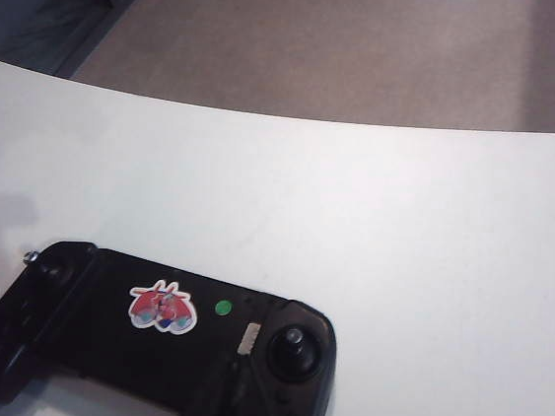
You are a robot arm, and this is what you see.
Taking the surface at x=266, y=210 as the reference, the surface at x=103, y=70 is farther away by 133.3 cm.
Measured in 3D, the distance from the surface at x=70, y=275 to the surface at x=29, y=373 is 6.1 cm.
Relative to the camera, the surface at x=511, y=16 sits at a depth of 152.2 cm.
In this image, the depth of the surface at x=29, y=373 is roughly 27.1 cm.
